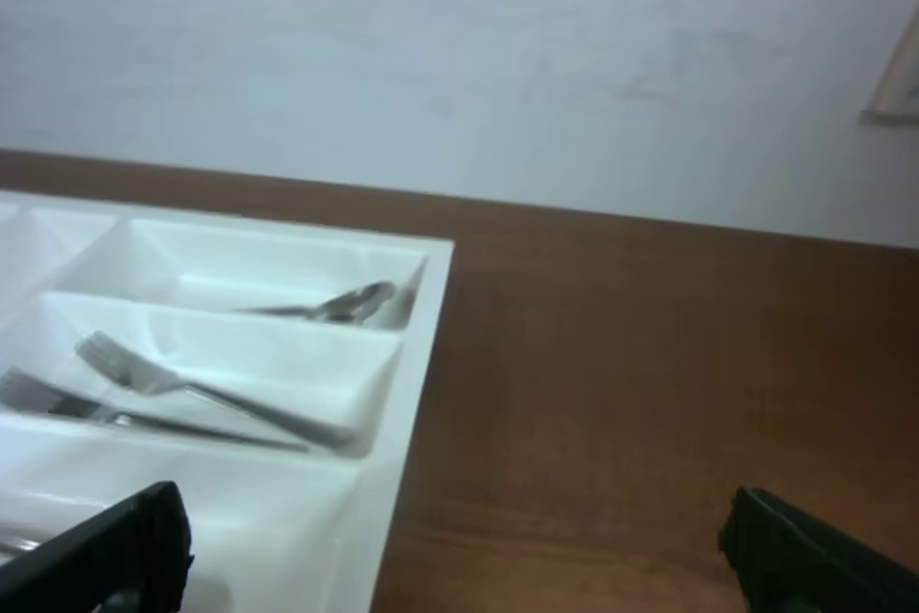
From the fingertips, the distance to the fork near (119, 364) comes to 0.374m.
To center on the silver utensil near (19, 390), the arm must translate left.
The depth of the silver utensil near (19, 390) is 0.348m.
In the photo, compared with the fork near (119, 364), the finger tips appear lower.
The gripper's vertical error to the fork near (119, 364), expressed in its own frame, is 0.125m down.
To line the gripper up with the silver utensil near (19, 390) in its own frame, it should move 0.276m to the left and 0.120m down.
